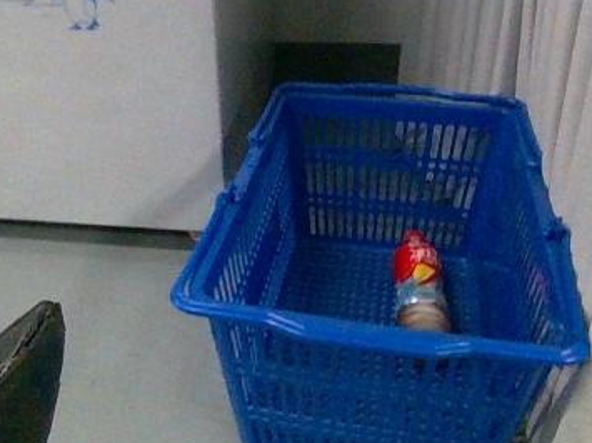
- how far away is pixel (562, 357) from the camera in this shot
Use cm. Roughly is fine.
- I'd estimate 50 cm.
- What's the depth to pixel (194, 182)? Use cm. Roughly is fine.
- The depth is 87 cm.
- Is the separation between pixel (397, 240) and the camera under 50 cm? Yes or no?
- no
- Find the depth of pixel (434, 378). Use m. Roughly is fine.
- I'd say 0.58 m.
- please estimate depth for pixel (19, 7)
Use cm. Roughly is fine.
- It's about 74 cm away.
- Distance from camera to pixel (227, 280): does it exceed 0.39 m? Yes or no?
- yes
